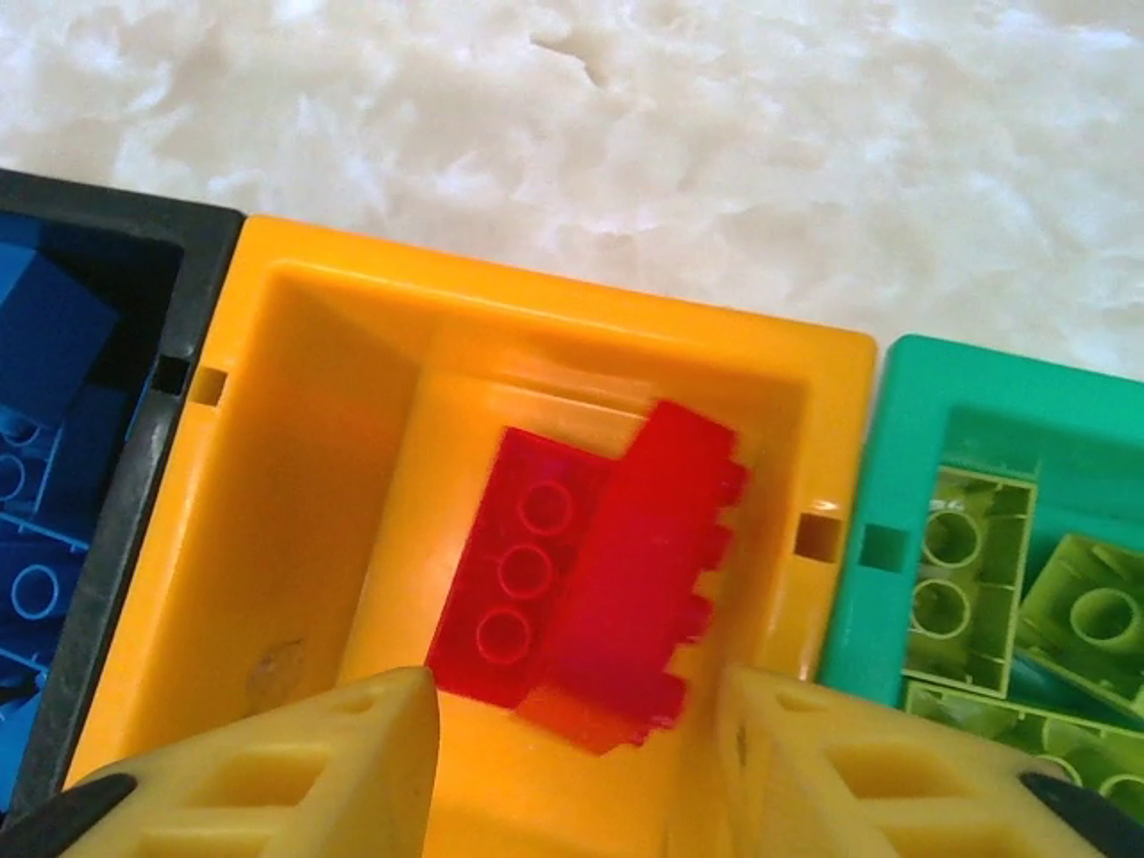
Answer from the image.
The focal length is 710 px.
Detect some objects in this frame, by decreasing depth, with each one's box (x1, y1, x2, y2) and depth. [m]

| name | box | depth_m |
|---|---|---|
| blue toy brick | [0, 450, 46, 515] | 0.195 |
| blue toy brick | [0, 386, 129, 547] | 0.195 |
| blue toy brick | [0, 243, 118, 429] | 0.181 |
| blue toy brick | [0, 536, 84, 629] | 0.176 |
| orange plastic bin | [70, 218, 876, 858] | 0.171 |
| blue toy brick | [1006, 652, 1144, 729] | 0.160 |
| blue toy brick | [0, 211, 43, 247] | 0.158 |
| lime green toy brick | [904, 468, 1035, 697] | 0.157 |
| lime green toy brick | [1017, 534, 1144, 717] | 0.156 |
| black plastic bin | [0, 170, 243, 817] | 0.152 |
| lime green toy brick | [903, 681, 1144, 822] | 0.148 |
| red toy brick | [425, 429, 613, 708] | 0.143 |
| red toy brick | [518, 402, 745, 753] | 0.128 |
| blue toy brick | [819, 336, 1144, 706] | 0.108 |

